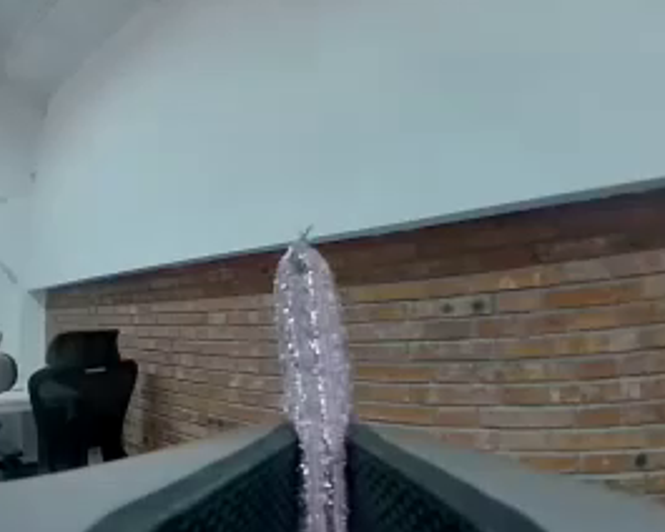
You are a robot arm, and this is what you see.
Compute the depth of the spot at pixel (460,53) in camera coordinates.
89.9 centimeters
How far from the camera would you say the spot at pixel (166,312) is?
164.2 centimeters
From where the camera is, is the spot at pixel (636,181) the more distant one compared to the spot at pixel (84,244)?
No
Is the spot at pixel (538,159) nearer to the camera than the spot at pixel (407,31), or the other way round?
The spot at pixel (538,159)
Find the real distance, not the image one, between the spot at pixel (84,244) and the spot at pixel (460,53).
205.6 centimeters
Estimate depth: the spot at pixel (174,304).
161.9 centimeters
